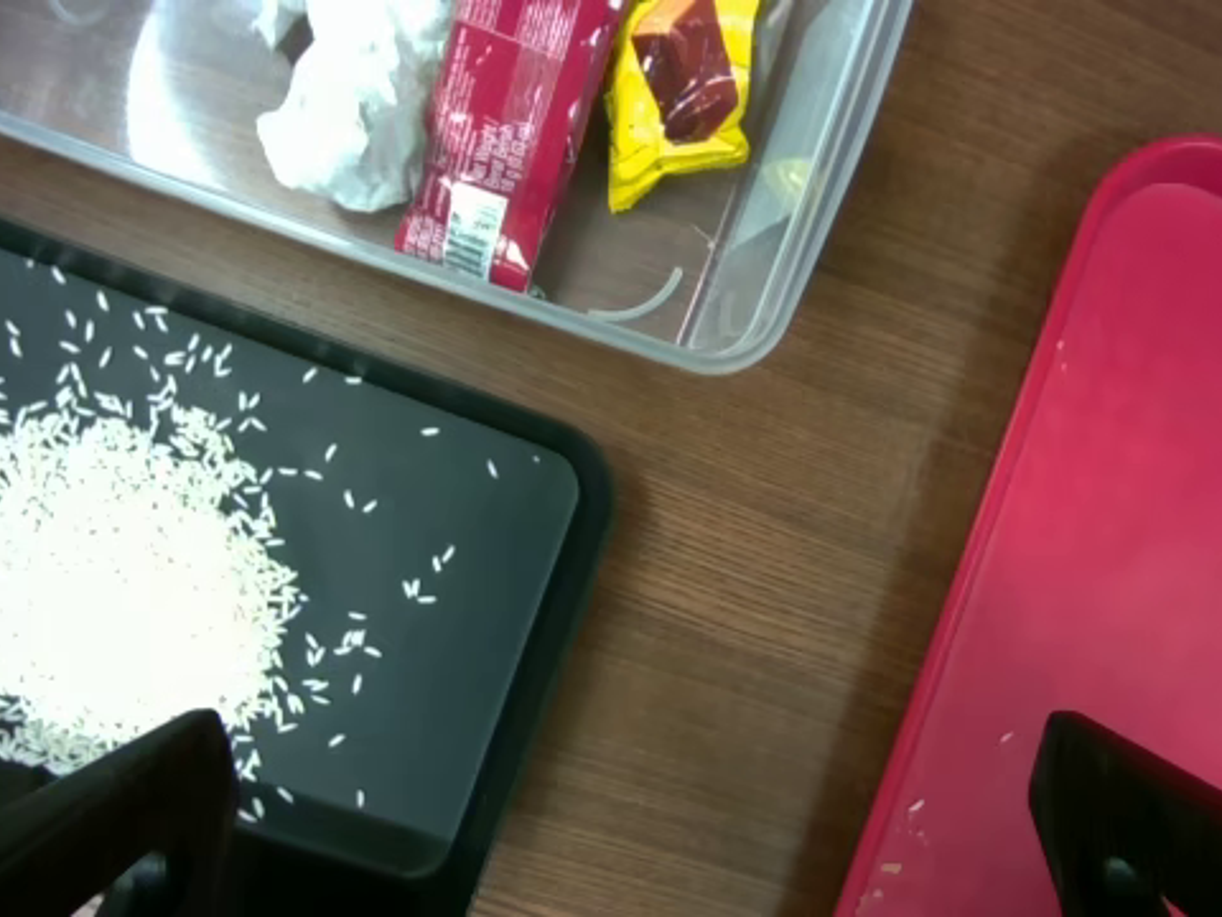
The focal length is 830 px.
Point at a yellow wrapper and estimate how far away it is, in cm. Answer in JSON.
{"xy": [675, 100], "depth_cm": 26.5}
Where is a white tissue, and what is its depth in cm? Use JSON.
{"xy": [342, 138], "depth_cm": 23.8}
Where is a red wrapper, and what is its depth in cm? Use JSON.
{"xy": [528, 47], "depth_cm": 24.8}
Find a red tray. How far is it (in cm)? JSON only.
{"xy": [1202, 597], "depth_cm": 32.9}
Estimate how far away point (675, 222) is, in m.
0.302
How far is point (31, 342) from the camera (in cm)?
27.7
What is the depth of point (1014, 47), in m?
0.317
